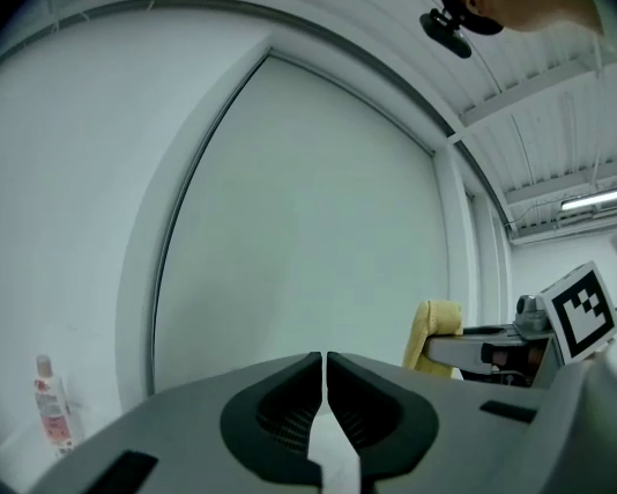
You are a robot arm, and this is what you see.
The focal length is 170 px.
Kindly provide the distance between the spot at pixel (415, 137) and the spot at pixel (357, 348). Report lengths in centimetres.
Around 168.4 cm.

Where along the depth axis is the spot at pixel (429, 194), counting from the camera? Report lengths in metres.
Around 1.143 m.

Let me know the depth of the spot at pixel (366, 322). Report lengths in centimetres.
Around 66.4 cm.

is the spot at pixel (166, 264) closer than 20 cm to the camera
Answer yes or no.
No.

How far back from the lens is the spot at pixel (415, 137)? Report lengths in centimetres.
Around 124.9 cm.

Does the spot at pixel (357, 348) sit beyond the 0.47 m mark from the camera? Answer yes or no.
Yes.

